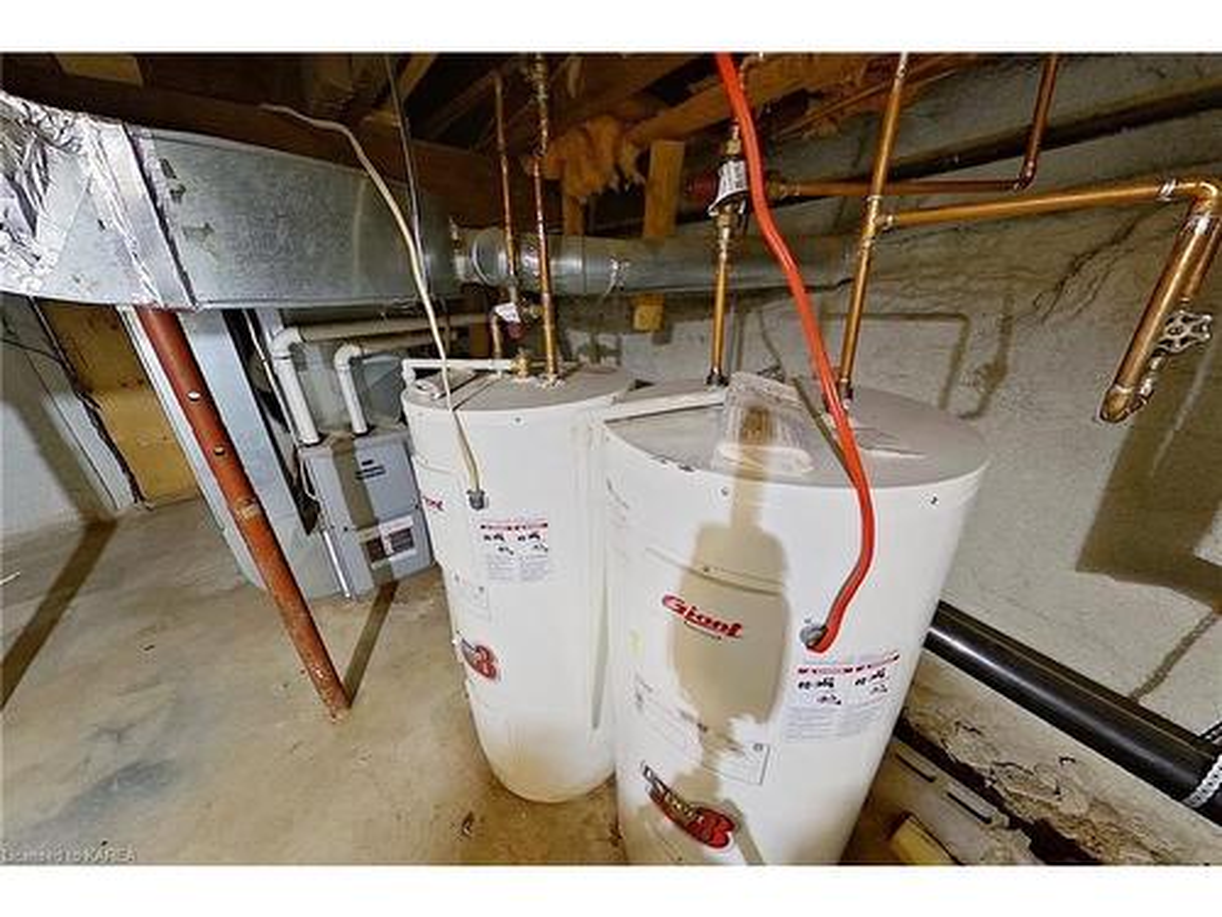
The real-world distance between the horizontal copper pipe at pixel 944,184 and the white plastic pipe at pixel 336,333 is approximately 2.08m.
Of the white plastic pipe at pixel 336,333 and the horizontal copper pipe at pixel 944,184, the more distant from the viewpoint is the white plastic pipe.
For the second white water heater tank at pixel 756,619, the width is 0.54m.
